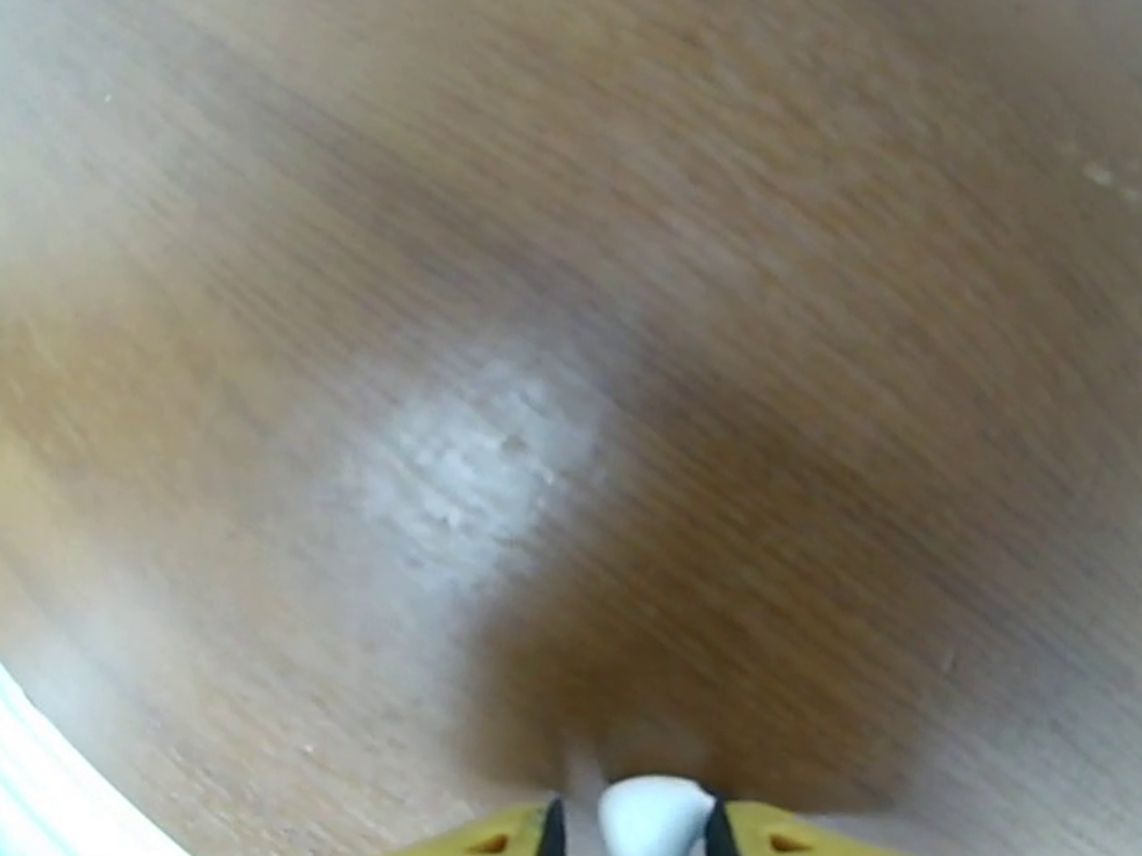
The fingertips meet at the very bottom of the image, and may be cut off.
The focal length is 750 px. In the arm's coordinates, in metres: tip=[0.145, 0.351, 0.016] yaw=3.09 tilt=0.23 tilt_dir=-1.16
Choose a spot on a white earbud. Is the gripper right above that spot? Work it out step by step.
White earbud: pixel (649, 814)
Where the gripper would land: (669, 826)
Offset right in the picture: about -0.002 m
Offset up in the picture: about 0.003 m
Picture right, in the arm's axes = (cos(yaw), sin(yaw)) = (cos(3.09), sin(3.09)) = (-0.999, 0.052)
Picture up, in the arm's axes = (-sin(yaw), cos(yaw)) = (-0.052, -0.999)
Move = offset right * picture right + offset up * picture up = -0.002 * (-0.999, 0.052) + 0.003 * (-0.052, -0.999) = (0.002, -0.003) m
Goal = tip + move = (0.145, 0.351) + (0.002, -0.003) = (0.147, 0.348) m
Distance to move = sqrt(0.002^2 + (-0.003)^2) = 0.004 m
Lined up (within 0.02 m)? 0.004 < 0.02, so yes
